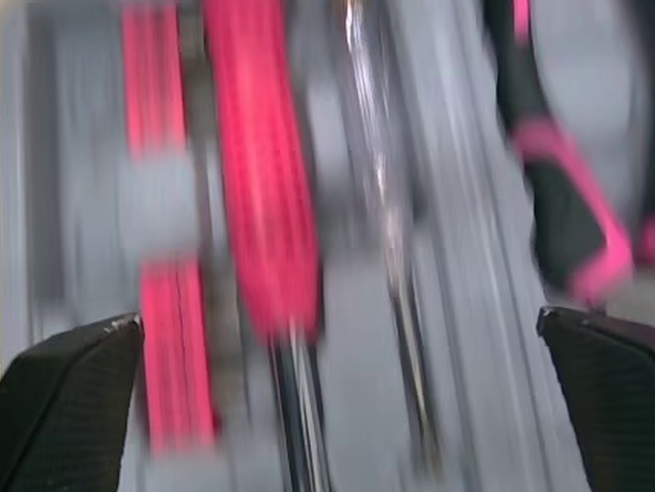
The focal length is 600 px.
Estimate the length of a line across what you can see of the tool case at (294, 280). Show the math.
Physical size: about 13.7 cm
Edge pixels: (0, 288), (537, 274)
Apparent size = sqrt((537 - 0)^2 + (288 - 274)^2) = 537 px
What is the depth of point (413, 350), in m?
0.150
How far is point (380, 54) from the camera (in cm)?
16.8
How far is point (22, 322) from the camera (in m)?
0.152
